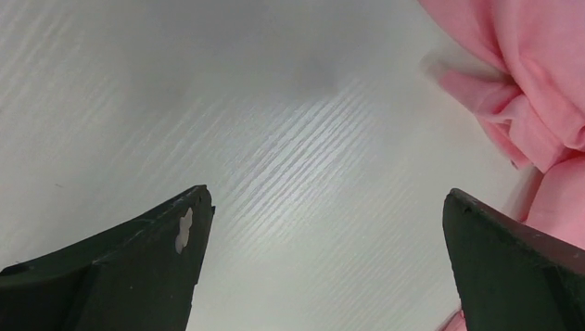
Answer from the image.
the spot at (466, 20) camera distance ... 0.190m
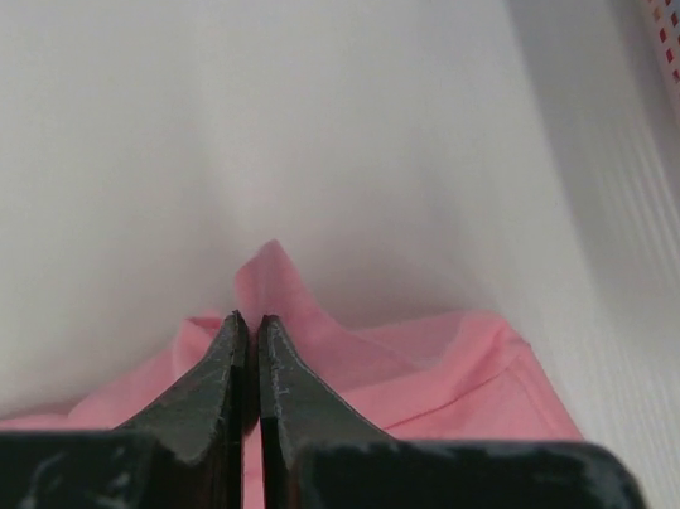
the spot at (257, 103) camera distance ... 0.285m
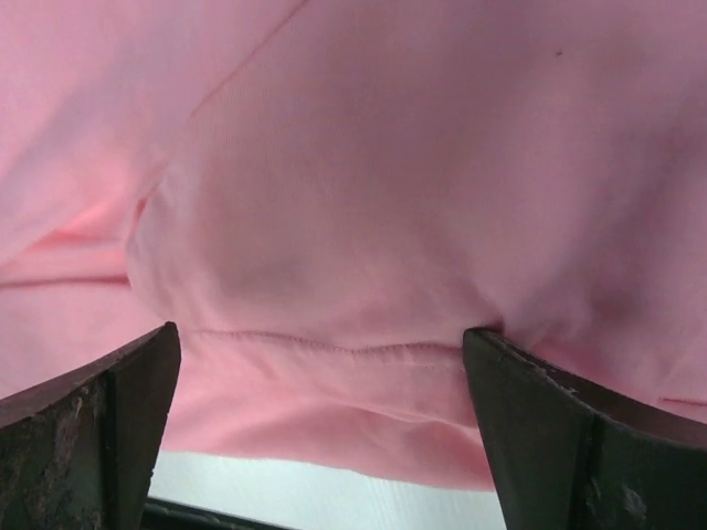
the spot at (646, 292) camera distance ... 0.124m
